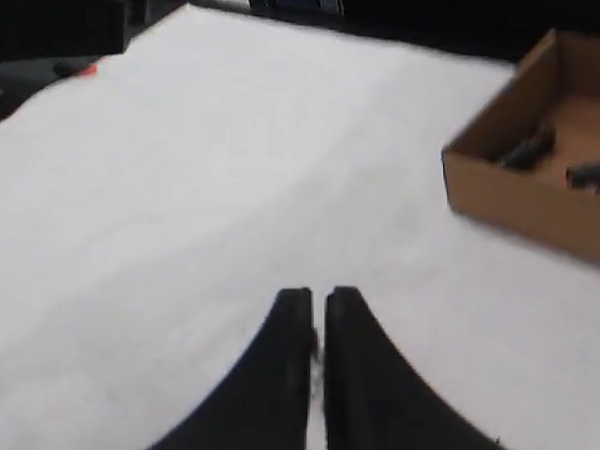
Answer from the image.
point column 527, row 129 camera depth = 42cm
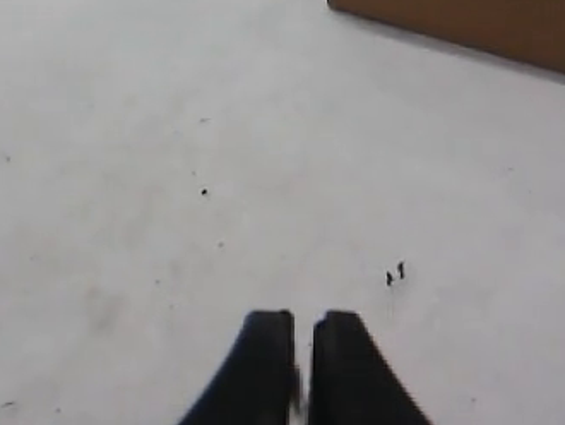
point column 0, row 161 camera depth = 32cm
